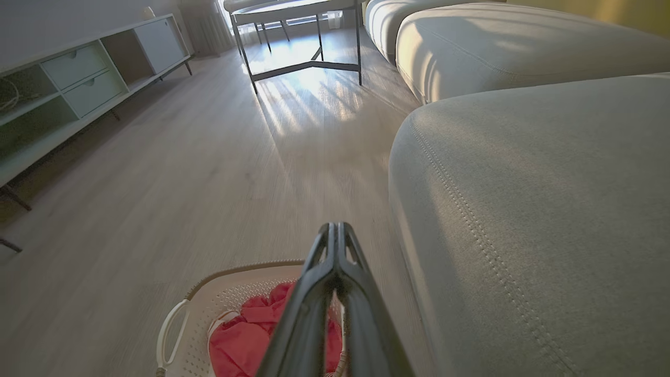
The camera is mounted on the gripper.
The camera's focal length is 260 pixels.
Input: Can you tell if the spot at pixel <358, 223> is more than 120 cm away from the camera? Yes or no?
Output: no
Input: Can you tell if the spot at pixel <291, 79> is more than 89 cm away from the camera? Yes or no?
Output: yes
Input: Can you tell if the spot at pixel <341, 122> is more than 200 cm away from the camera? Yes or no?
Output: no
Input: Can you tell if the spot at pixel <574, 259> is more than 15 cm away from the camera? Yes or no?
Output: yes
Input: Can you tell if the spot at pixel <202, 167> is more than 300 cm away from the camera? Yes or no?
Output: no
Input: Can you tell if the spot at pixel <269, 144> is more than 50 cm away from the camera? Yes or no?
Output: yes
